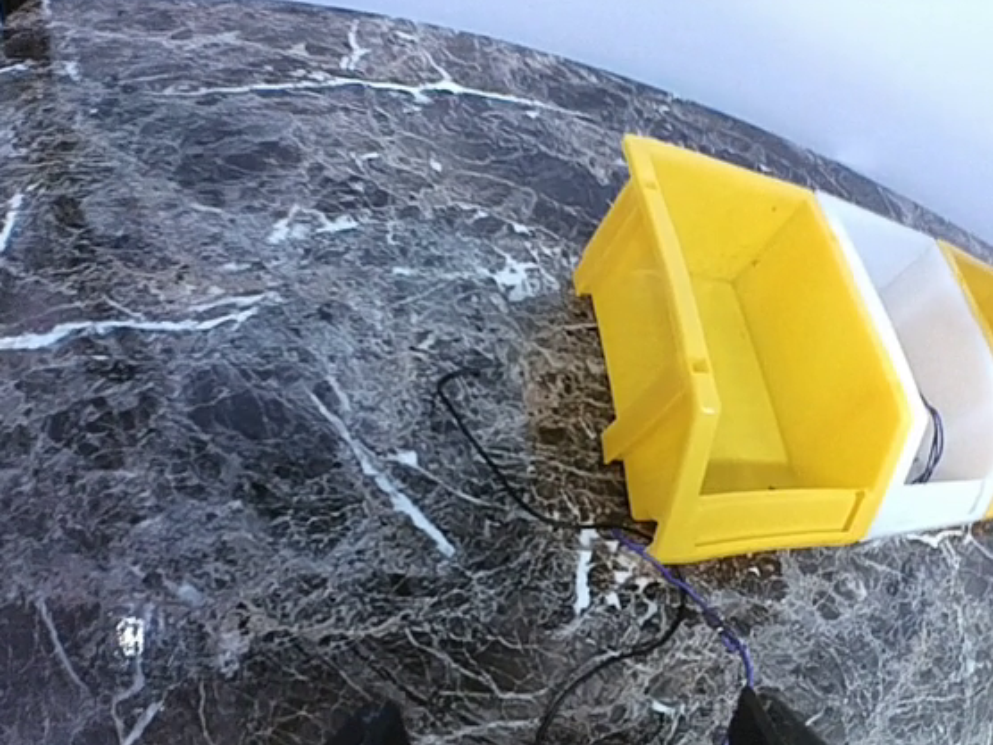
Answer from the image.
Looking at the image, does the white bin at (918, 304) sit to the right of the end effector? (yes/no) Yes
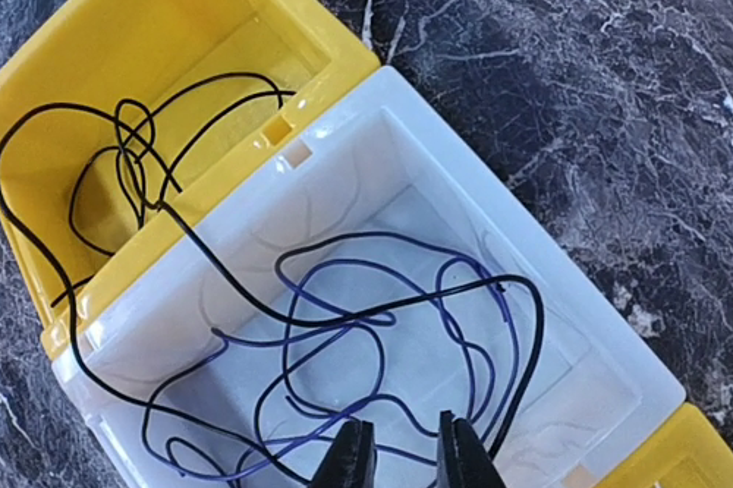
Looking at the image, does the yellow bin at (191, 5) sit to the right of the end effector? (yes/no) No
